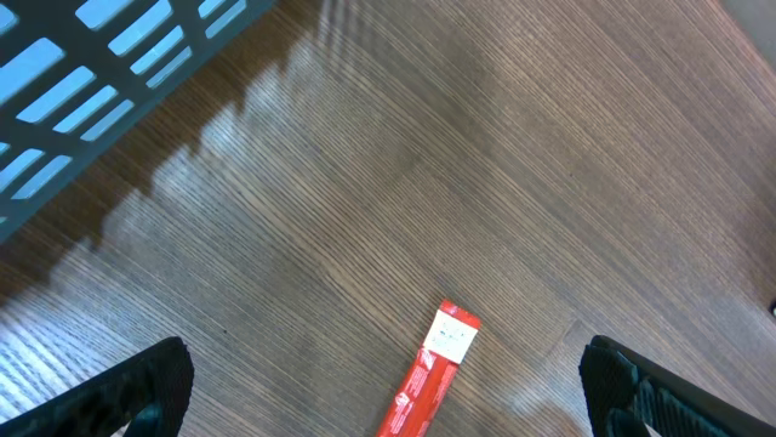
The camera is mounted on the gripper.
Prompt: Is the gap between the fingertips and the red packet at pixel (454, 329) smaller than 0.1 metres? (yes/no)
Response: no

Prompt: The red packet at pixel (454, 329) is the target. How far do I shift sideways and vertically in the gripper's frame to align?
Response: right by 0.043 metres, down by 0.104 metres

